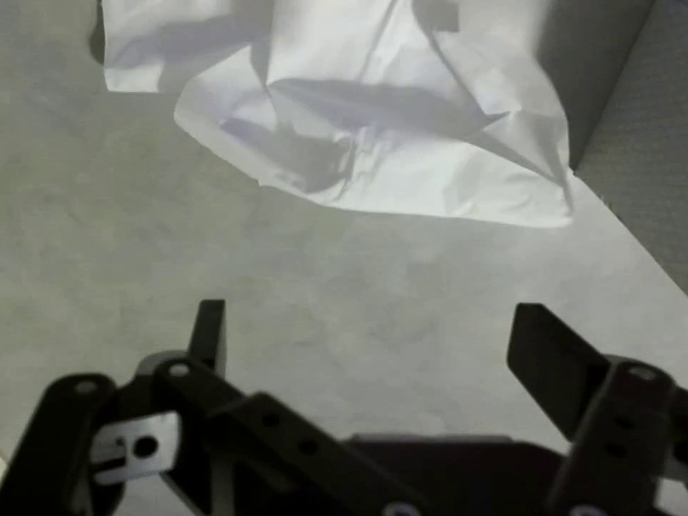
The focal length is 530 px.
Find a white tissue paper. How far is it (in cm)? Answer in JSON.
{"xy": [348, 101], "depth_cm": 26.4}
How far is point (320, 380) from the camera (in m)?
0.474
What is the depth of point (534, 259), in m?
0.383
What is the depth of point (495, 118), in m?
0.323
